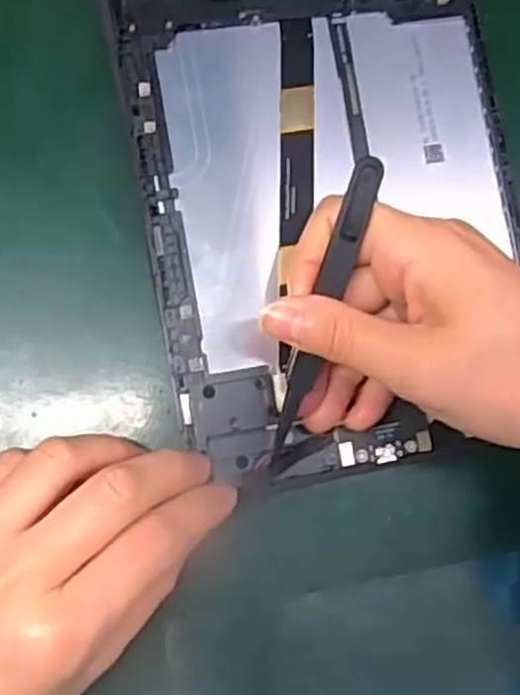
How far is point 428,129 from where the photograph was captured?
304 millimetres

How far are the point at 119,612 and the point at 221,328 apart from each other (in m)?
0.110

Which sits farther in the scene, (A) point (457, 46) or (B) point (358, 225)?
(A) point (457, 46)

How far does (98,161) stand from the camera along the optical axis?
0.994ft

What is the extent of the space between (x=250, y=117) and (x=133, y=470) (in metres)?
0.149

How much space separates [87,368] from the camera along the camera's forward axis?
295 millimetres

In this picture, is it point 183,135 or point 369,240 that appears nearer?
point 369,240

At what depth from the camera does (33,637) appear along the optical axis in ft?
0.706

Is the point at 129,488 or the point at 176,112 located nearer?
the point at 129,488

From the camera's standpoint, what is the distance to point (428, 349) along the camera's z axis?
0.735ft

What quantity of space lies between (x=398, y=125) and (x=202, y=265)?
3.99 inches

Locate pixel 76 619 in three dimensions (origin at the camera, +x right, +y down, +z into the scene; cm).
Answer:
(-5.5, 8.1, 21.9)

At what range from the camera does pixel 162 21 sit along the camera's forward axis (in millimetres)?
296

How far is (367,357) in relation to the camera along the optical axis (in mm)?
231

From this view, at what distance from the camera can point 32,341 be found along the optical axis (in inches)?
11.63

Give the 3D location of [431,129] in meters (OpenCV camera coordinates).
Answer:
(0.072, -0.091, 0.304)

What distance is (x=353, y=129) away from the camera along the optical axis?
0.300 metres

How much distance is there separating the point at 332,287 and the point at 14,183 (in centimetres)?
14.5

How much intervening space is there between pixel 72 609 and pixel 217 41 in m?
0.221

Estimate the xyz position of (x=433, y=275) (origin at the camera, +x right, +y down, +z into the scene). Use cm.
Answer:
(5.4, -2.3, 22.8)

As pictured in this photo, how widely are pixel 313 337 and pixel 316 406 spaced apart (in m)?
0.042
